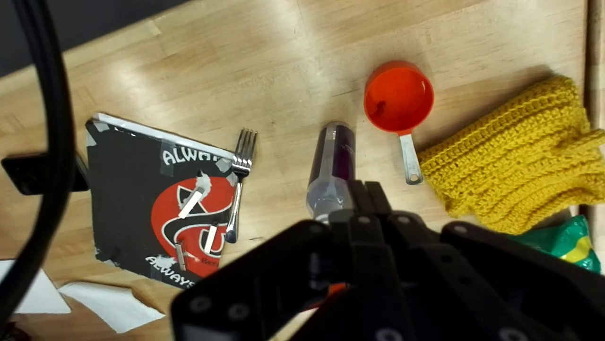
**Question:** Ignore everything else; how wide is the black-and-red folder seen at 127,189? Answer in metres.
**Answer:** 0.222 m

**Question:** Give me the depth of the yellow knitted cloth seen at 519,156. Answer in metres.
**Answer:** 0.374 m

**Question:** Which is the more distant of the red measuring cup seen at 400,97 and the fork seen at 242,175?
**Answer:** the fork

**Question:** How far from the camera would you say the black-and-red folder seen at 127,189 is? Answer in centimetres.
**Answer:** 53.3 cm

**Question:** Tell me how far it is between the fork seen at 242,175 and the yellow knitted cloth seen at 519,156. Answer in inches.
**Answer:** 13.2 in

